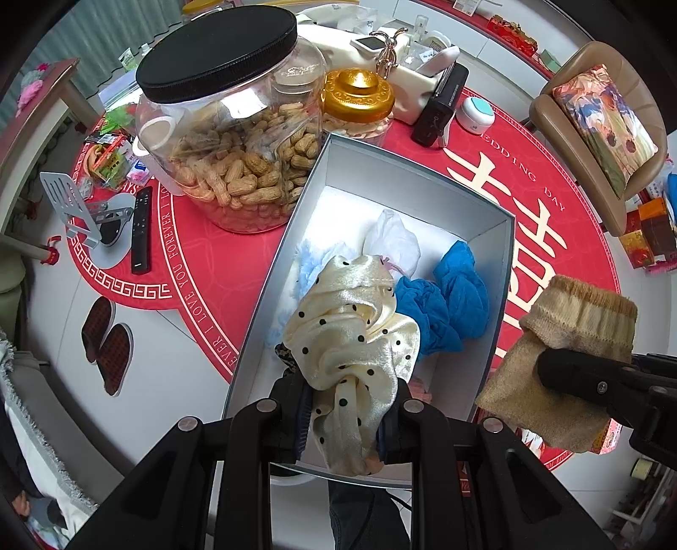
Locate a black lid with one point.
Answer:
(218, 53)

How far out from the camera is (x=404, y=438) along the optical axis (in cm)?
6.8

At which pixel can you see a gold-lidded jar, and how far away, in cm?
(358, 97), 21.8 cm

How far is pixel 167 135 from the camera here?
0.379ft

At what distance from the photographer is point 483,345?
213 millimetres

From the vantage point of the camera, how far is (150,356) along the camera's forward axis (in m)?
0.644

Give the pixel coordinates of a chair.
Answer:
(593,136)

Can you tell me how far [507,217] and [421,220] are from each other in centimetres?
11.2

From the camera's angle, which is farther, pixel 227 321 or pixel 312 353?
pixel 227 321

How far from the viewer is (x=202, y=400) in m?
0.653

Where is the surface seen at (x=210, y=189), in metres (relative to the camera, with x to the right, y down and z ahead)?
(-0.114, -0.087, 0.196)

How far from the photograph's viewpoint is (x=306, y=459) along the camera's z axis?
0.188 metres

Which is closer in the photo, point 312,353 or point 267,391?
point 312,353

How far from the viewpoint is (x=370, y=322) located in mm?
102

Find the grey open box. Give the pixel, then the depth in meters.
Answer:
(406,178), 0.235 meters

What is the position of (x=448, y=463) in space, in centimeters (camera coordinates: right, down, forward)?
(2.8, 4.5, 5.2)

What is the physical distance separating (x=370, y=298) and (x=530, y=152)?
1.724ft

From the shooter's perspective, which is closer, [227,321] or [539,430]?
[539,430]

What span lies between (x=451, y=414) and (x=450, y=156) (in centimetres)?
34.4

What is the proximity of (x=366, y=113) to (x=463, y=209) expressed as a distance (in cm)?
14.5

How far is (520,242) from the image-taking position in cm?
32.6
